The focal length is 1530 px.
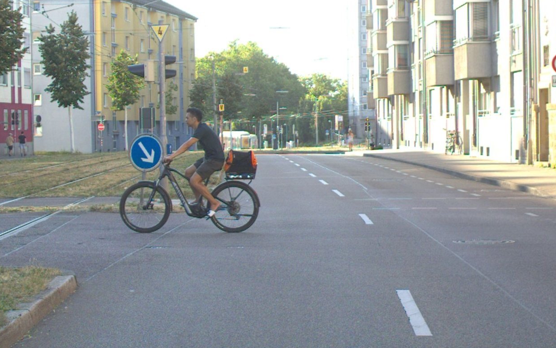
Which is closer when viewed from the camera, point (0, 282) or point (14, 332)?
point (14, 332)

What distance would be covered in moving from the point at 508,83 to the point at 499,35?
1824mm

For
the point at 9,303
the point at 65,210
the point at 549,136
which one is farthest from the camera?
the point at 549,136

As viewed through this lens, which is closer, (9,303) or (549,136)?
(9,303)

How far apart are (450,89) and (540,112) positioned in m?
23.3

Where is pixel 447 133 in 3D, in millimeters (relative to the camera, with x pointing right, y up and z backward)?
(8202, 1944, -74099)

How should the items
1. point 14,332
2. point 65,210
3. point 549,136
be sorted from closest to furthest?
point 14,332 → point 65,210 → point 549,136

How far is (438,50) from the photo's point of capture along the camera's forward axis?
6850 centimetres

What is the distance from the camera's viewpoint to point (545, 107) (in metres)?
47.7

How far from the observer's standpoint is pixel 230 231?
843 inches

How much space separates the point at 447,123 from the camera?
7402 cm

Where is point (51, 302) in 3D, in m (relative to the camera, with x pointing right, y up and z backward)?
(-1.76, -0.99, -11.91)

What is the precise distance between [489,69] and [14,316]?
4707 centimetres

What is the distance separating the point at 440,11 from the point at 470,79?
428 centimetres

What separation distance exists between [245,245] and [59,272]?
5.06 metres

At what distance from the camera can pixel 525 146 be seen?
5163 centimetres

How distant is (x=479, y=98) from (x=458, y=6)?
4489 millimetres

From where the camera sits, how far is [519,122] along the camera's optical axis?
53029 millimetres

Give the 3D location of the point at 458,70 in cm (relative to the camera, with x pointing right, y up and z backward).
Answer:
(769, 439, -6544)

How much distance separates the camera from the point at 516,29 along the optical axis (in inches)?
2088

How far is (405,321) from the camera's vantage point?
11908 mm

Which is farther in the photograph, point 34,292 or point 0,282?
point 0,282

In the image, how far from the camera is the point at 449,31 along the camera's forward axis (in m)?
65.5
